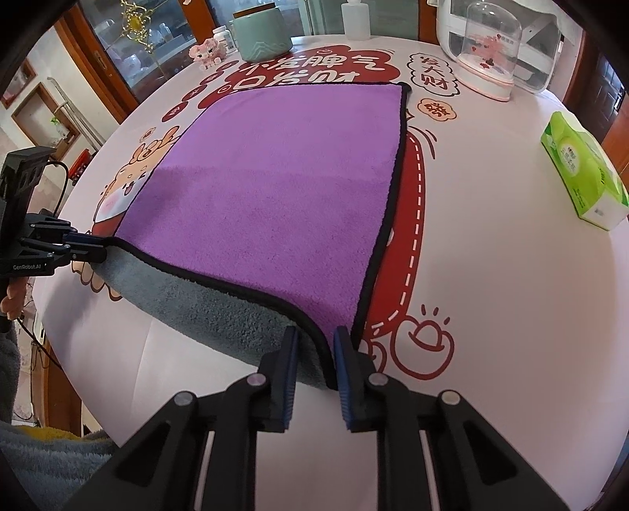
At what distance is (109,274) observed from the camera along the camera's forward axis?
7.06 inches

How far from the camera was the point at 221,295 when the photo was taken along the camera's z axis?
0.481 feet

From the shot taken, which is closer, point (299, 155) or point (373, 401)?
point (373, 401)

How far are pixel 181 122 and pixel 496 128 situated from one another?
1.510 feet

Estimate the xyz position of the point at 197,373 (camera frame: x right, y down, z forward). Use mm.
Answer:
(-85, 74, 148)

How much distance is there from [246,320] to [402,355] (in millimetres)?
97

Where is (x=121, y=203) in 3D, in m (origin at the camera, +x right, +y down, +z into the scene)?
(-0.266, -0.092, 0.242)

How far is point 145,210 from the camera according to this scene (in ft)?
0.710

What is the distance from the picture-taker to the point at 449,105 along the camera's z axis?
0.717ft

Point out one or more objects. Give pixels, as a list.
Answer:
- green tissue box [581, 177]
- domed white appliance [491, 54]
- squeeze bottle [355, 19]
- teal jar [261, 33]

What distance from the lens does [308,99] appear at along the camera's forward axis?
243 millimetres

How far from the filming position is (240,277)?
0.544 ft

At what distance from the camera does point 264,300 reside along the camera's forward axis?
13.8 centimetres

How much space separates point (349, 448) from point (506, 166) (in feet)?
0.945

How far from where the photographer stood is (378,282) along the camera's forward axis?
15.3 cm

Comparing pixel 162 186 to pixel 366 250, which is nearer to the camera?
pixel 366 250

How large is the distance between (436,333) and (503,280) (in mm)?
70

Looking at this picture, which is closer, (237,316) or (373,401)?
(373,401)
